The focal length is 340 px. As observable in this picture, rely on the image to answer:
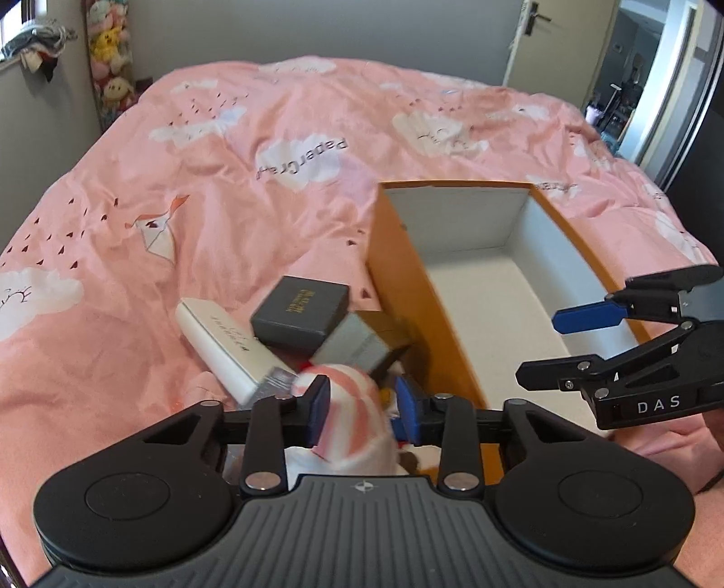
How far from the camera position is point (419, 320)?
0.889ft

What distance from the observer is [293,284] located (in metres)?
0.318

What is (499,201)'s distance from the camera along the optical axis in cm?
35.3

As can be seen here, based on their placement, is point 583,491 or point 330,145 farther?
point 330,145

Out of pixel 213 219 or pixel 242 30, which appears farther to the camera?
pixel 242 30

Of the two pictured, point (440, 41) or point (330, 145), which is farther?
point (440, 41)

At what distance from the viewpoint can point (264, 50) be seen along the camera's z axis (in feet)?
4.011

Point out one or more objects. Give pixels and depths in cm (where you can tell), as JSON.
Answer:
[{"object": "doorway", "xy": [656, 91]}, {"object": "grey-and-brown box", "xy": [358, 344], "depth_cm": 24.8}, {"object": "pink duvet", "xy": [226, 181], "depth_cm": 44.4}, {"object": "long white box", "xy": [222, 344], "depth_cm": 26.2}, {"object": "pink-and-white striped sock", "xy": [349, 403]}, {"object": "orange box", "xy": [394, 253], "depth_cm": 30.6}]

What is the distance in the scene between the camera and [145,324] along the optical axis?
0.266 m

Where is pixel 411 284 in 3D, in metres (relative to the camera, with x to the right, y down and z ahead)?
(0.041, -0.014, 0.279)

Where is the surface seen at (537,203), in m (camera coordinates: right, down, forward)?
(0.209, -0.117, 0.348)

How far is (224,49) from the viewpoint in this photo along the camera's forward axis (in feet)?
3.849

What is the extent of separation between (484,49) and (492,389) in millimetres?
1709

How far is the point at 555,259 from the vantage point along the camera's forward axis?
0.344 m

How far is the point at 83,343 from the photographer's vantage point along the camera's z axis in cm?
19.8

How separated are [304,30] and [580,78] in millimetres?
1502

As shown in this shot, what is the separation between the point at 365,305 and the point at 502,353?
150mm

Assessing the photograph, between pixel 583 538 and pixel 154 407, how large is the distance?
28.5 cm
